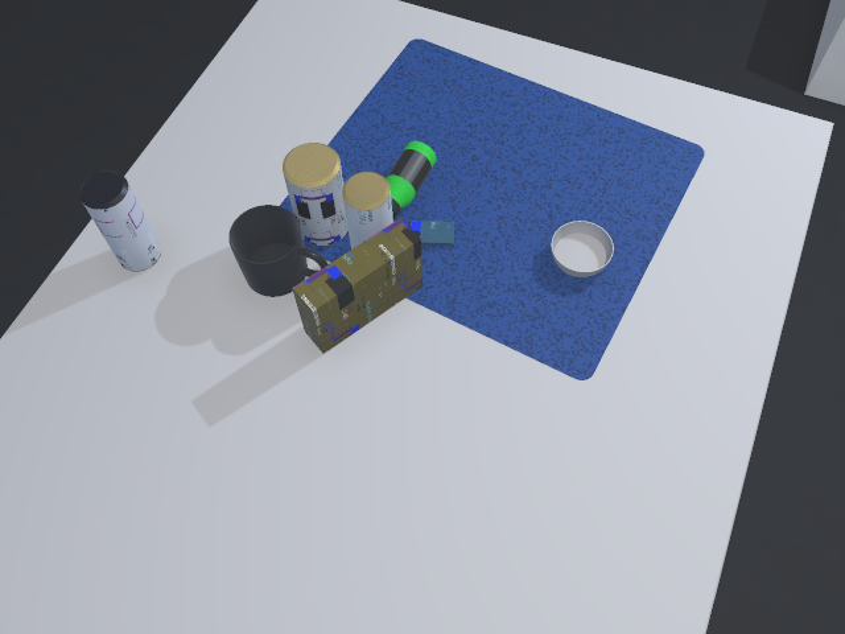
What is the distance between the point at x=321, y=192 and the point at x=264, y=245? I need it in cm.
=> about 13.1 centimetres
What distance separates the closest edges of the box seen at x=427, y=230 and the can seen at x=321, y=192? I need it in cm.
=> about 7.6 centimetres
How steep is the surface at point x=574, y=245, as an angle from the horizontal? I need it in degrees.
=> about 0°
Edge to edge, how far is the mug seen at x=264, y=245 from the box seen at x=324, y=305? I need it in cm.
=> about 2.8 centimetres
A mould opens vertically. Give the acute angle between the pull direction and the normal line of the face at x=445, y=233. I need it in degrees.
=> about 0°
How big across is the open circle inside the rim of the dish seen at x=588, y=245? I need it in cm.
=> about 7.2 centimetres
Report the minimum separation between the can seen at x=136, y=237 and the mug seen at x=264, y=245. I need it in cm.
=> about 10.5 centimetres
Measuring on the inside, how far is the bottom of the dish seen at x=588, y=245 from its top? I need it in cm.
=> about 1.8 centimetres
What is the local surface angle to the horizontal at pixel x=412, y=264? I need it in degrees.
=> about 90°
